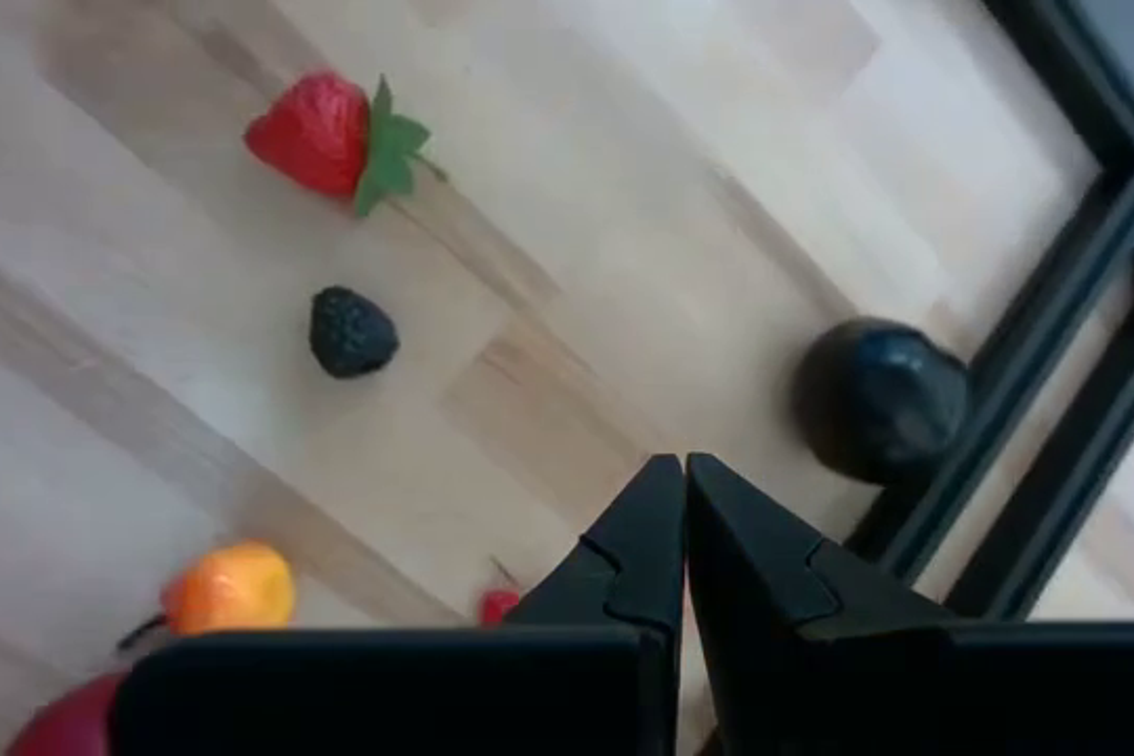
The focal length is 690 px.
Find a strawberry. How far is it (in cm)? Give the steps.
Pixel: (330, 137)
Endpoints: (312, 188), (367, 96)
Apparent size = √((367 − 312)² + (188 − 96)²) = 107 px
Physical size ≈ 2.9 cm
Distance from the camera = focal length × physical size / apparent size = 690 × 2.9 / 107 = 18.7 cm
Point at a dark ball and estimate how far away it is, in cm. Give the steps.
Pixel: (880, 385)
Endpoints: (801, 363), (953, 439)
Apparent size = √((953 − 801)² + (439 − 363)²) = 170 px
Physical size ≈ 5.7 cm
Distance from the camera = focal length × physical size / apparent size = 690 × 5.7 / 170 = 23.1 cm
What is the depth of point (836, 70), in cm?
26.2
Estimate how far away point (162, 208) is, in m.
0.191
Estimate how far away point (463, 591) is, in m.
0.218
